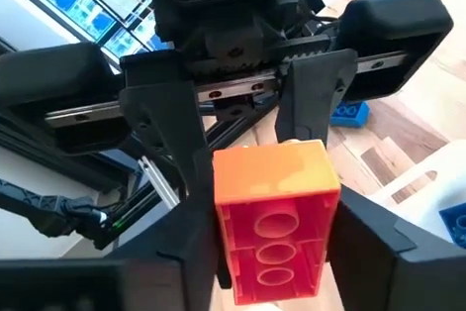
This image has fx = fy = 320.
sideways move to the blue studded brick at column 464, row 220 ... Right by 19.2 centimeters.
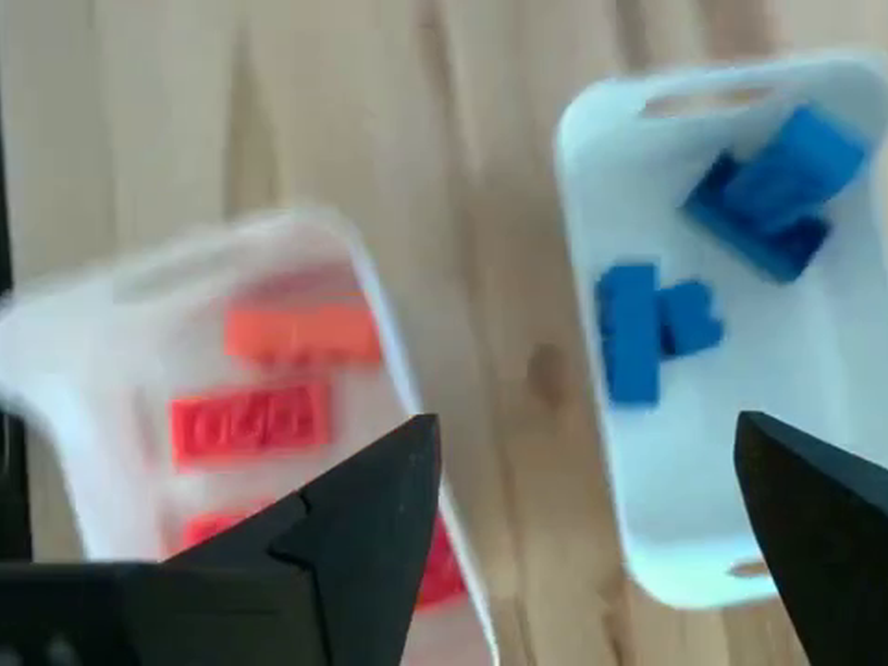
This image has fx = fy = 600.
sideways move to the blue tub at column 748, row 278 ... Right by 9.4 centimeters.
